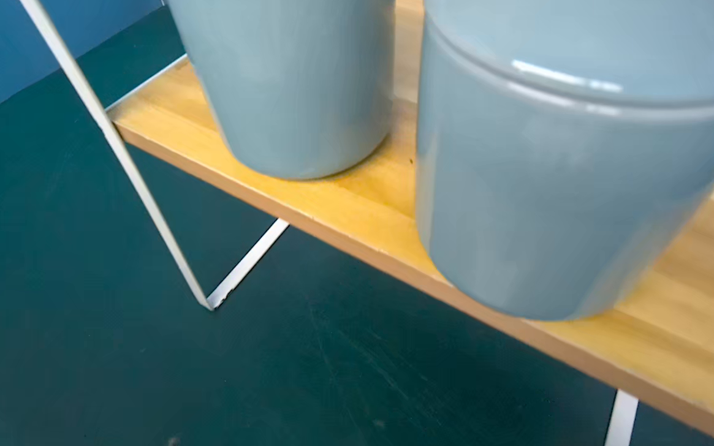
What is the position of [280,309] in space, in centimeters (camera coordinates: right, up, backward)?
(-6.1, -6.5, -32.7)

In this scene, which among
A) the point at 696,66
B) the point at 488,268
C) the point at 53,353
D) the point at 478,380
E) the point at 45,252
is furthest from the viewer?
the point at 45,252

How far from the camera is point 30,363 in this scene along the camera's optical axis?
30.4 centimetres

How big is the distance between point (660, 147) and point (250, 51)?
0.369ft

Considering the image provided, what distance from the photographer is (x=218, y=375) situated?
0.293 meters

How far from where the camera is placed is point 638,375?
12.2 centimetres

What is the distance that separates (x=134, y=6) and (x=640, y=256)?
75.9cm

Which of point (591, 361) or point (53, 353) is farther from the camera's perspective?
point (53, 353)

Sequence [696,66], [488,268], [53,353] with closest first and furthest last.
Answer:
[696,66], [488,268], [53,353]

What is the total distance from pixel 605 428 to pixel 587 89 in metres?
0.265

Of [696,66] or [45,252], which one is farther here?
[45,252]

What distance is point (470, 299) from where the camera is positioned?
13.4cm

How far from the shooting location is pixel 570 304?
0.122 metres

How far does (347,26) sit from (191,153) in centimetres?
9.0

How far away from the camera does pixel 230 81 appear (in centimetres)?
14.5

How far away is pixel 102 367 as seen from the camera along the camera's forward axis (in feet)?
0.984

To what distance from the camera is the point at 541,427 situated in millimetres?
262

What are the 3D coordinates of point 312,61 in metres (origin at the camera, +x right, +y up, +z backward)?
(-0.015, 0.049, -0.138)

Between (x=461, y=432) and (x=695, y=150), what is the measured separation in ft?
0.758

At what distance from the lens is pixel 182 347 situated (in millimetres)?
308

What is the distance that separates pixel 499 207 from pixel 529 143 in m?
0.020

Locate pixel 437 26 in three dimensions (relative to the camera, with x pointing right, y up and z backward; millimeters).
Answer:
(18, 39, -92)

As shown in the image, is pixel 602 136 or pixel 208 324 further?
pixel 208 324
